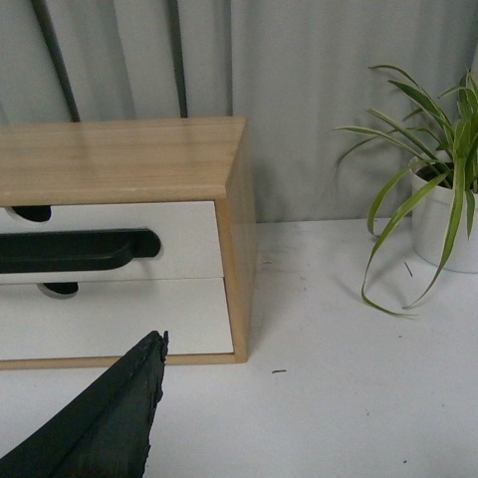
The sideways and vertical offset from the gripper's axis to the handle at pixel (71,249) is 185 mm to the left and 102 mm down.
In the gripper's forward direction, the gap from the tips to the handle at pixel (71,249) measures 212 mm.
